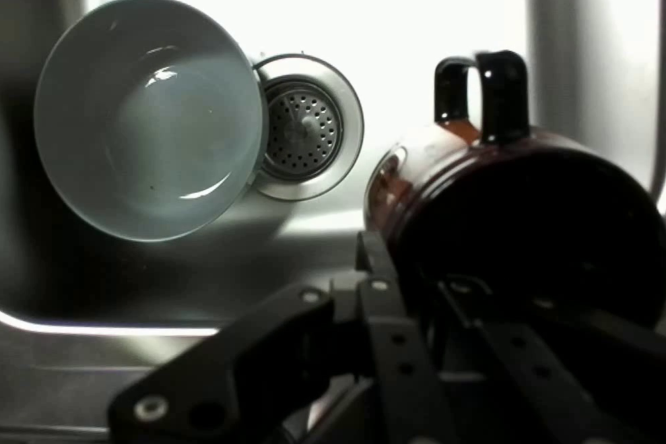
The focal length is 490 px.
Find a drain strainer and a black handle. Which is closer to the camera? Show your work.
Drain strainer: pixel (305, 135), depth: about 40.8 cm
Black handle: pixel (500, 65), depth: about 14.8 cm
Compare the depths: 14.8 < 40.8
Closer to the camera: black handle
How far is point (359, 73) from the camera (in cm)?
39.0
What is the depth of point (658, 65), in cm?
29.9
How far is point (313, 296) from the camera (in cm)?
12.0
